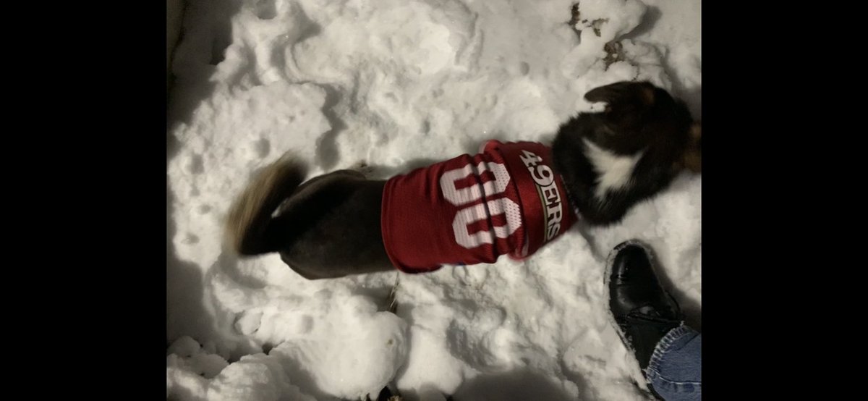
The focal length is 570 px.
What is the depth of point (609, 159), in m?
0.843
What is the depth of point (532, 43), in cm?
102.1
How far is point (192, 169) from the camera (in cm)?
90.7
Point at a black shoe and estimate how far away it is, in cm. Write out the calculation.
Pixel: (639, 300)
Opposite edges: (626, 241), (644, 373)
Apparent size = √((644 - 626)² + (373 - 241)²) = 133 px
Physical size ≈ 24.1 cm
Distance from the camera = focal length · physical size / apparent size = 570 · 24.1 / 133 = 103.3 cm
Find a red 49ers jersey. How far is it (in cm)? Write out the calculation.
Pixel: (474, 208)
Opposite edges: (383, 231), (563, 187)
Apparent size = √((563 - 383)² + (231 - 187)²) = 185 px
Physical size ≈ 27.4 cm
Distance from the camera = focal length · physical size / apparent size = 570 · 27.4 / 185 = 84.4 cm
